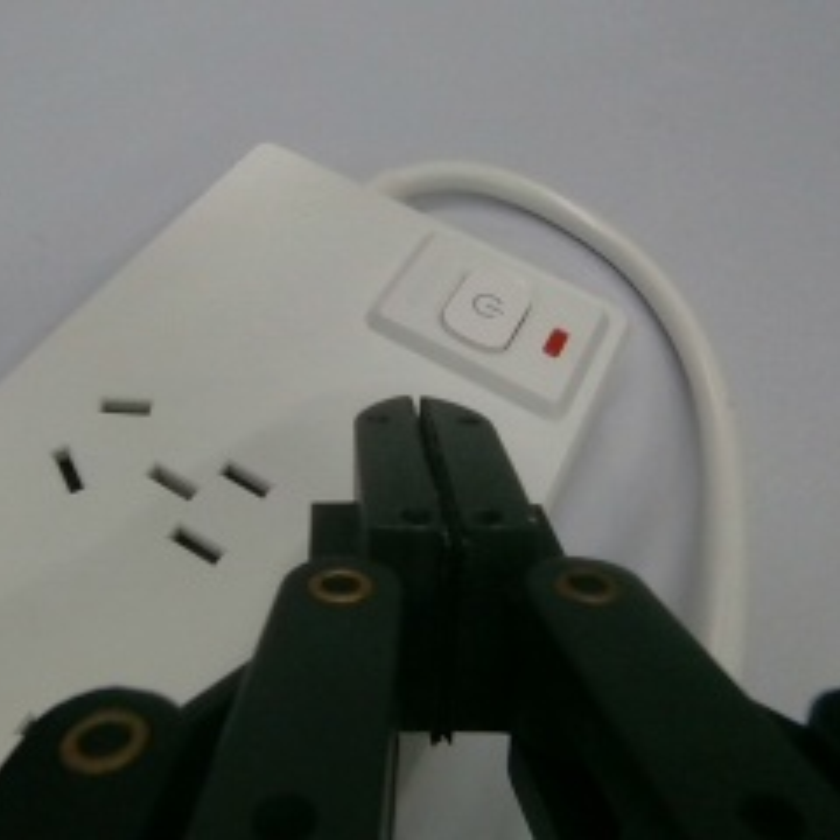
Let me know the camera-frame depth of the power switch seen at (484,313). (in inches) It's about 5.3 inches away.
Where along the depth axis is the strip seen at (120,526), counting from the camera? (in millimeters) The camera is 110 millimeters from the strip seen at (120,526).
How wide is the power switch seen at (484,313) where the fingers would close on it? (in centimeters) Around 1.3 centimeters, I'd say.
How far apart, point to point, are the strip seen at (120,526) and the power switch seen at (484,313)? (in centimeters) That's roughly 7.2 centimeters.
